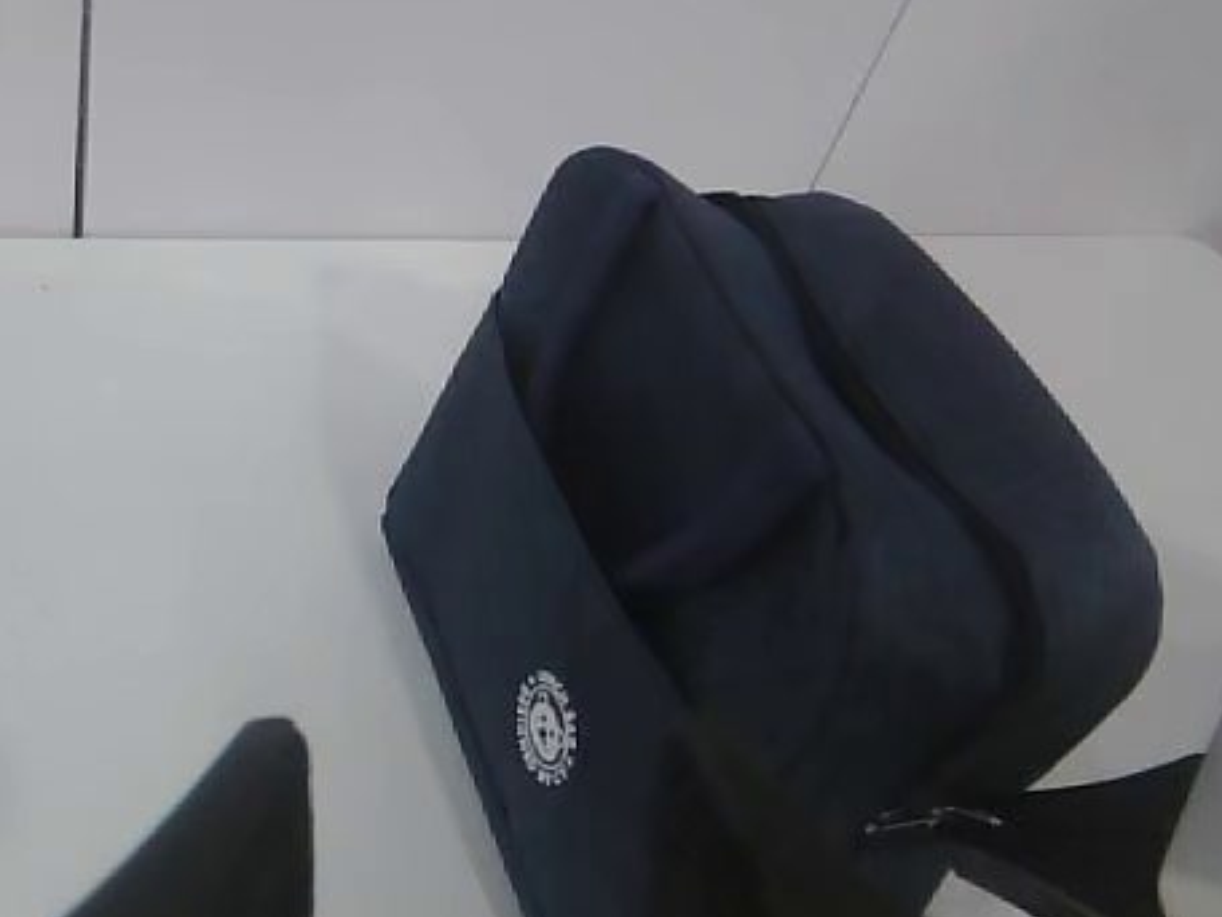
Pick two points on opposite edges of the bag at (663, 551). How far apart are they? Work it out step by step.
Physical size ≈ 21.0 cm
Endpoints: (442, 684), (1008, 346)
Size in pixels = √((1008 - 442)² + (684 - 346)²) = 659 px
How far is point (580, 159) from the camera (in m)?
0.421
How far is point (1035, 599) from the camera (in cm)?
31.8
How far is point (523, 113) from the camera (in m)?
0.627
